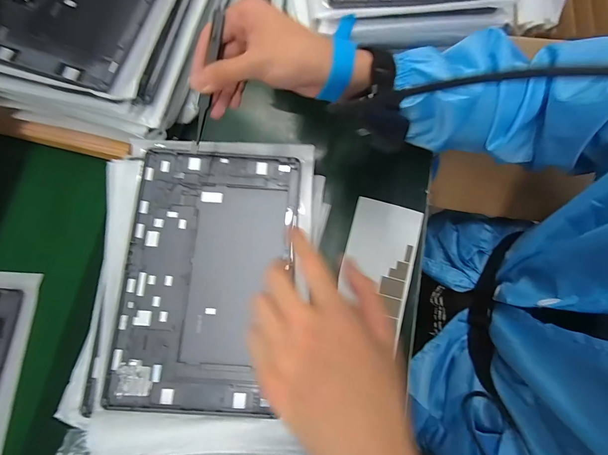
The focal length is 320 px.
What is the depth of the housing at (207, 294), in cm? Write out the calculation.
Edges: (220, 153), (185, 411)
Real size parallel to the image plane ≈ 26.2 cm
Size in pixels = √((220 - 185)² + (411 - 153)²) = 260 px
Depth = focal length · real size / size in pixels = 320 · 26.2 / 260 = 32.2 cm
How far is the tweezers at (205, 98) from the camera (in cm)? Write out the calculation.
Edges: (222, 5), (198, 146)
Real size parallel to the image plane ≈ 12.6 cm
Size in pixels = √((222 - 198)² + (146 - 5)²) = 143 px
Depth = focal length · real size / size in pixels = 320 · 12.6 / 143 = 28.2 cm
